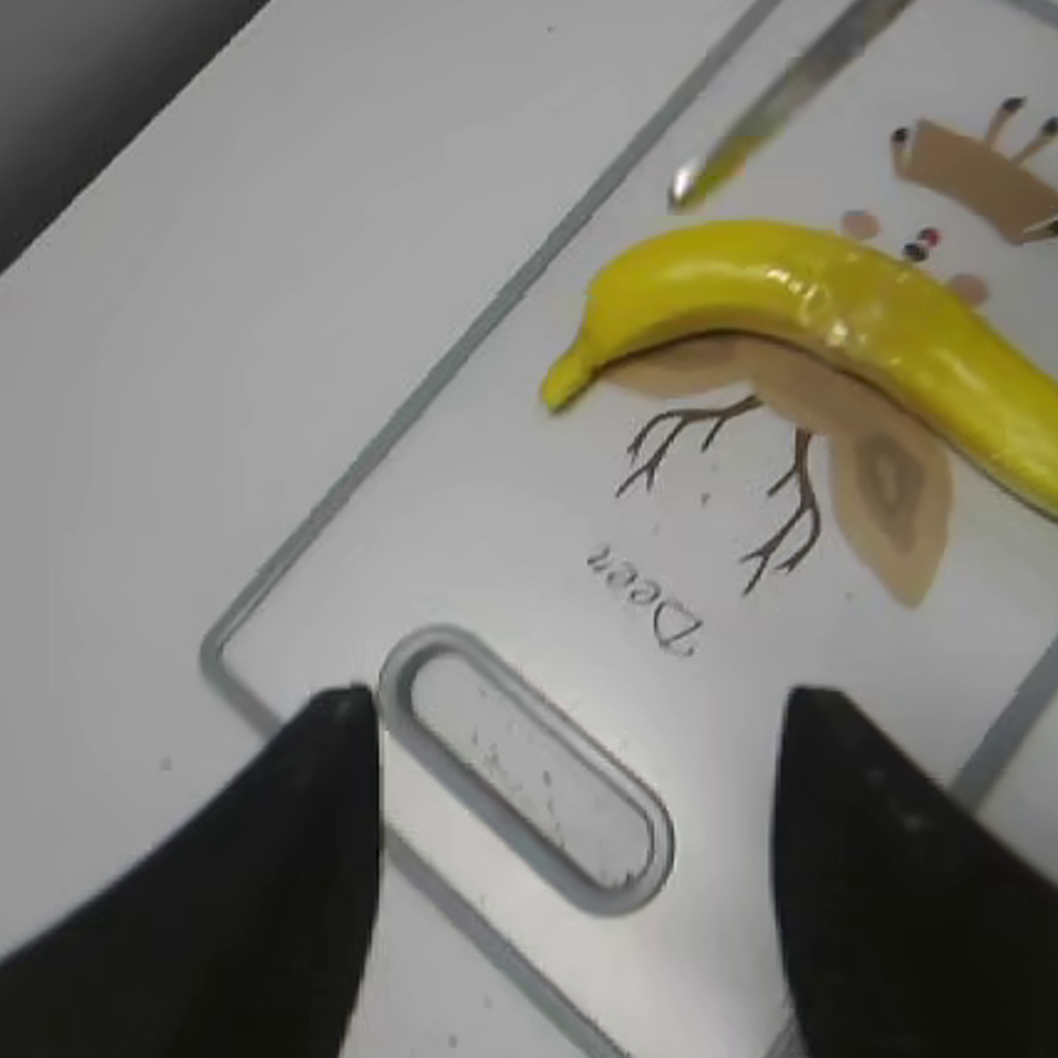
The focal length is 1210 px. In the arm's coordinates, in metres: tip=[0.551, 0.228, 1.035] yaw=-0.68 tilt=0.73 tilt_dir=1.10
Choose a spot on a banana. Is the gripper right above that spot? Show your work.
Banana: pixel (808, 288)
Where the gripper would land: (719, 866)
Error right in the picture ≈ 0.036 m
Error up in the picture ≈ 0.168 m
Picture right, in the arm's axes = (cos(yaw), sin(yaw)) = (cos(-0.68), sin(-0.68)) = (0.778, -0.629)
Picture up, in the arm's axes = (-sin(yaw), cos(yaw)) = (0.629, 0.778)
Move = error right * picture right + error up * picture up = 0.036 * (0.778, -0.629) + 0.168 * (0.629, 0.778) = (0.134, 0.108) m
Goal = tip + move = (0.551, 0.228) + (0.134, 0.108) = (0.685, 0.336) m
Length of the move = sqrt(0.134^2 + 0.108^2) = 0.172 m
Lined up (within 0.02 m)? 0.172 >= 0.02, so no
